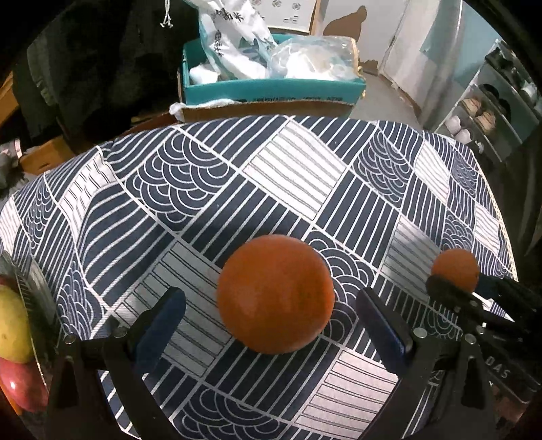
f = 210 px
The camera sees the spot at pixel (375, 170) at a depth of 19.5cm.
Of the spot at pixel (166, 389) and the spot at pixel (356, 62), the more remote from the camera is the spot at pixel (356, 62).
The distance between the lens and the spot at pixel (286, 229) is 16.2cm.
